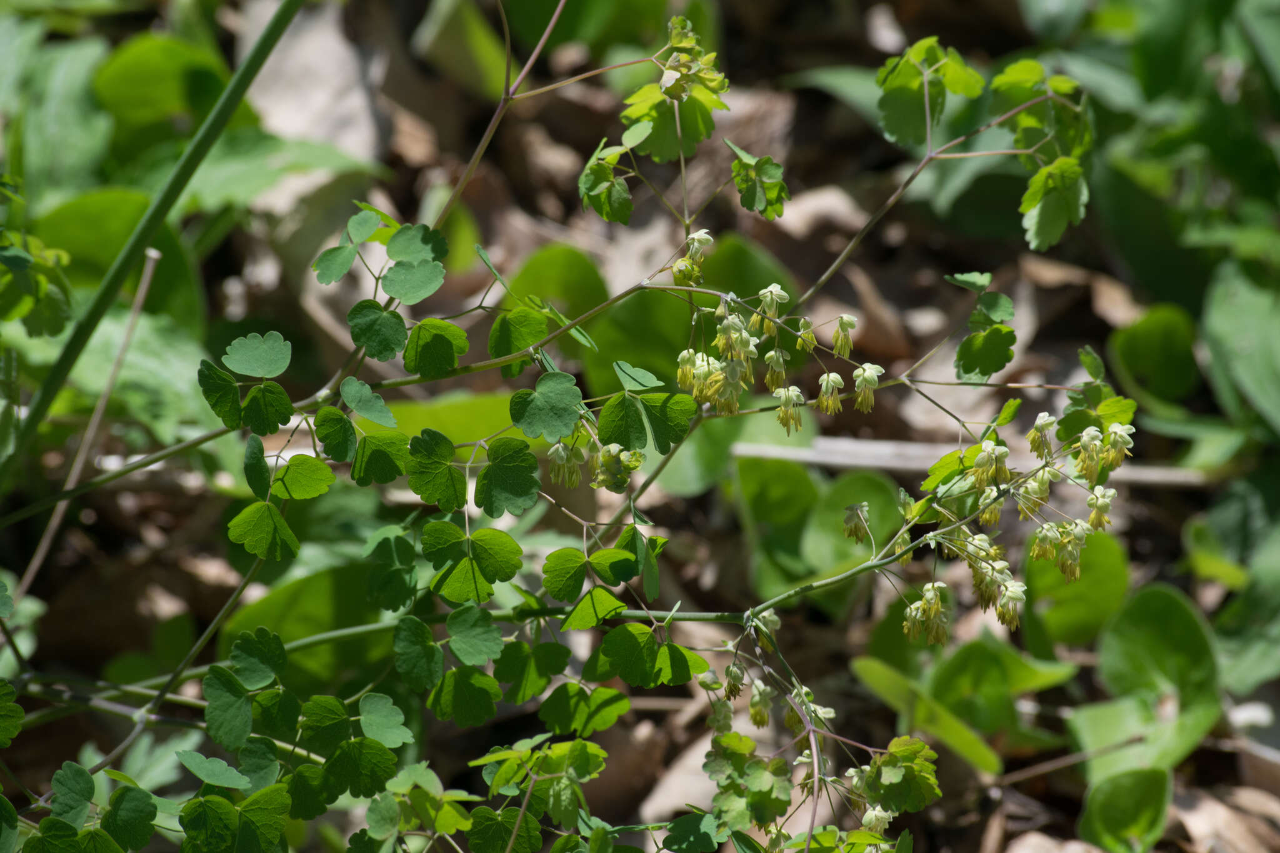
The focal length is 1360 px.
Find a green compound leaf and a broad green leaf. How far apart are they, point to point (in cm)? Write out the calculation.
Green compound leaf: at (667, 120), depth ≈ 38.4 cm
Broad green leaf: at (925, 712), depth ≈ 50.7 cm
Offset across the image ≈ 21.8 cm
Depth offset = 50.7 - 38.4 = 12.3 cm
Distance = √(offset across the image² + depth offset²) = √(21.8² + 12.3²) = 25.0 cm
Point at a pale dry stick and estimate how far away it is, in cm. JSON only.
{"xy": [94, 427], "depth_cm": 45.5}
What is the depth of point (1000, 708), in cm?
52.8
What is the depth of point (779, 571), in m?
0.569
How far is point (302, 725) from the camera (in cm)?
35.9
